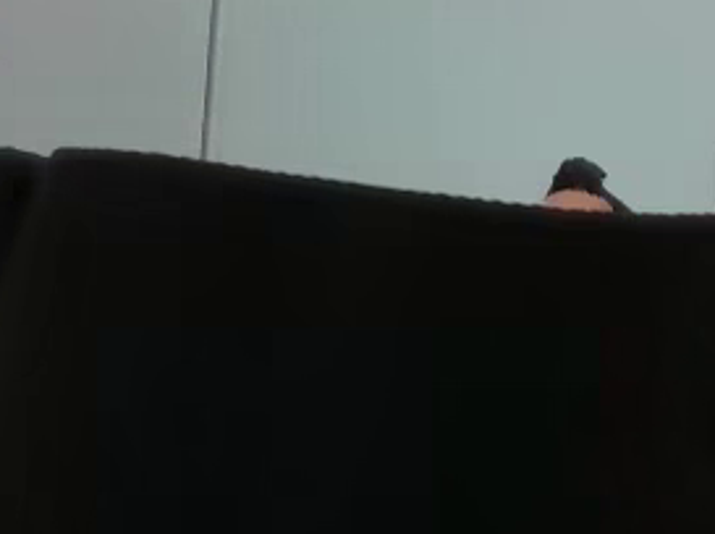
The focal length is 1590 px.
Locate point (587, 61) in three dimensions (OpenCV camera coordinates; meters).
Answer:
(0.106, -0.095, 0.748)

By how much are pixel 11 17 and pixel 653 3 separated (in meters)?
0.39

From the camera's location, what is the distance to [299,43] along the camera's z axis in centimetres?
59.7

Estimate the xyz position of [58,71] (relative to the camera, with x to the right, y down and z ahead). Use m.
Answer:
(-0.096, -0.063, 0.511)

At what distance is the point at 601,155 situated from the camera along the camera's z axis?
77.0cm

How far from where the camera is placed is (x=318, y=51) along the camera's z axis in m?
0.60

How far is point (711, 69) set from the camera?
0.83m

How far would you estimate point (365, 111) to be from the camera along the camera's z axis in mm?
632

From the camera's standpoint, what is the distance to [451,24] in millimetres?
665

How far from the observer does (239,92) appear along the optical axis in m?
0.58

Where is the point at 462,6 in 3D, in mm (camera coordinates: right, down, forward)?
(43, -108, 669)

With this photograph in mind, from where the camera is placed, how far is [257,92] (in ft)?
1.91

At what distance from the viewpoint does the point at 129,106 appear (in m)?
0.54
